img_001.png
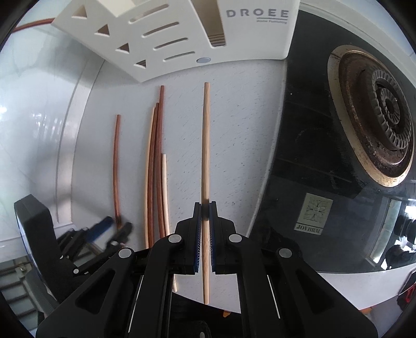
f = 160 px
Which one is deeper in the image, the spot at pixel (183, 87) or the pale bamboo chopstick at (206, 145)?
The spot at pixel (183, 87).
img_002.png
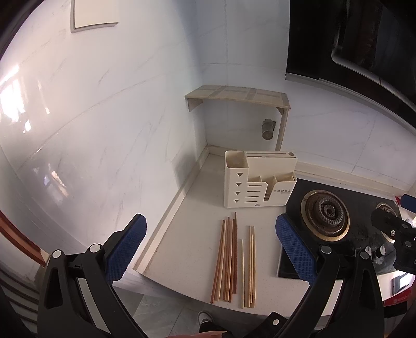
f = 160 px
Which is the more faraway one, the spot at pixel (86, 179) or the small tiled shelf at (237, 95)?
The small tiled shelf at (237, 95).
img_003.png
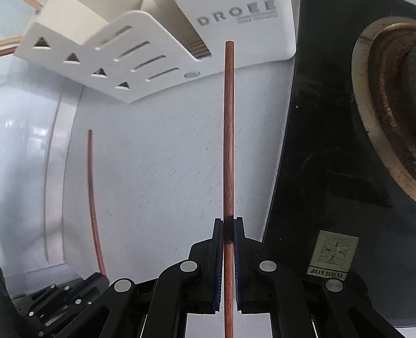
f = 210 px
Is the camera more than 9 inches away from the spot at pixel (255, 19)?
No.
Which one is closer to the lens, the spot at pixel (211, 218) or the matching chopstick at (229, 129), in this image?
The matching chopstick at (229, 129).
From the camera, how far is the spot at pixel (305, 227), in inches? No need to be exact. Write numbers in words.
Six inches.
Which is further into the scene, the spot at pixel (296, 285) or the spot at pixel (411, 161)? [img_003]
The spot at pixel (411, 161).
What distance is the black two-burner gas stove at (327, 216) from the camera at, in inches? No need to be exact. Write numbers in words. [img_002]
Sixteen inches.
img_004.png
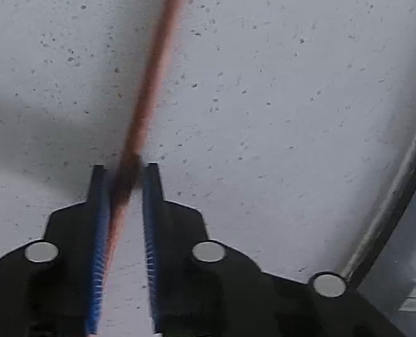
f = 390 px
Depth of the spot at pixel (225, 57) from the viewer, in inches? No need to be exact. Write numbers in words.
Four inches.
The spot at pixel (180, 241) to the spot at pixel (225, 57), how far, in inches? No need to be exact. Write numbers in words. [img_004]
Two inches.
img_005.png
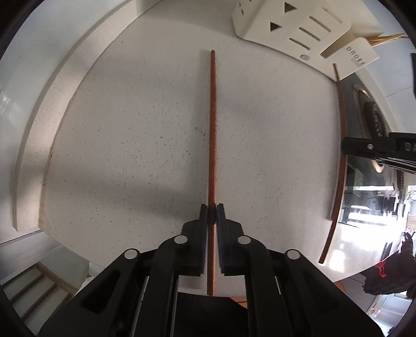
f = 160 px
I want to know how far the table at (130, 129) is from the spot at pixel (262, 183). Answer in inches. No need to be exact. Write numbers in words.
Five inches.
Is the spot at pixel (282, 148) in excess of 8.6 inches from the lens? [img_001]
No.
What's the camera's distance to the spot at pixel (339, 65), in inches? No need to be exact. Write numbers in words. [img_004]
Five inches.
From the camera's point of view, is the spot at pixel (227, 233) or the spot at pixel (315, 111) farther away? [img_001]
The spot at pixel (315, 111).
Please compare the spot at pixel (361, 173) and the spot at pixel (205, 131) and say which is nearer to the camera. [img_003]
The spot at pixel (361, 173).
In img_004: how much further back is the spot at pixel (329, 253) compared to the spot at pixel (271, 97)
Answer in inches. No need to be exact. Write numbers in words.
One inch.
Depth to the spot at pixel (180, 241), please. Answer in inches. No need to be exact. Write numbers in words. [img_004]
Four inches.
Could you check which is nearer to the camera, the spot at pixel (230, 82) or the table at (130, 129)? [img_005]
The table at (130, 129).
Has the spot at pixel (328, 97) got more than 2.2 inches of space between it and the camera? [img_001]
Yes.
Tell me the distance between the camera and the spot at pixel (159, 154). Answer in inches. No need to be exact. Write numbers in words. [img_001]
Seven inches.
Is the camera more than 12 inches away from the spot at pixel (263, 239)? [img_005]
No.
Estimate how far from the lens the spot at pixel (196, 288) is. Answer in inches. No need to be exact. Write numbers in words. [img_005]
Five inches.
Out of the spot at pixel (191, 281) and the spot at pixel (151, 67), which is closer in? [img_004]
The spot at pixel (191, 281).
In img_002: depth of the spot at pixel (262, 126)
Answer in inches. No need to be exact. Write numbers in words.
Twenty-one inches.
